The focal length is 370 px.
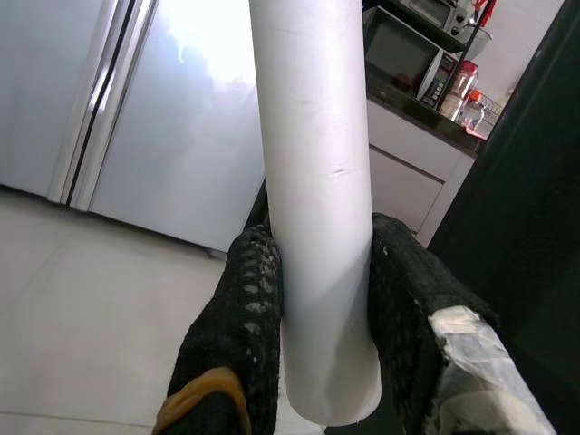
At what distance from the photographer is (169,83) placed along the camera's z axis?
0.961 meters

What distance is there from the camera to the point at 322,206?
8.0cm

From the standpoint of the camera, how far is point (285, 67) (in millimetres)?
78

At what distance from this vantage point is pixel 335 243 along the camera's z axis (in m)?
0.080

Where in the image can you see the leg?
[313, 162]

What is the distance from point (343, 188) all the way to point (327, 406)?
0.052m

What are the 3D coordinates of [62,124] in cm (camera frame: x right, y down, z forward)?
(-57.9, -23.0, 91.3)

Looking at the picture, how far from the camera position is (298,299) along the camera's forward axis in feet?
0.277

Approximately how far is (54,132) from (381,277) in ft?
3.482

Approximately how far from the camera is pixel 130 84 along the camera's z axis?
0.935 metres

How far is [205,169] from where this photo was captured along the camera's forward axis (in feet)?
3.449

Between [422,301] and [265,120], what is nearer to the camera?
[422,301]

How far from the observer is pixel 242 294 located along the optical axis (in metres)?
0.065

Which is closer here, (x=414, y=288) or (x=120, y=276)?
(x=414, y=288)

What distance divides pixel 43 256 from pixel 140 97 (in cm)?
45.2

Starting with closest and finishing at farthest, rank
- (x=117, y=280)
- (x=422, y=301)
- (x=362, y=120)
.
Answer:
(x=422, y=301) → (x=362, y=120) → (x=117, y=280)

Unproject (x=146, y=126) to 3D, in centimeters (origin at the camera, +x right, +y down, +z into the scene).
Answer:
(-39.0, -23.9, 97.3)

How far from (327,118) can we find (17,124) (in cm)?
107.4
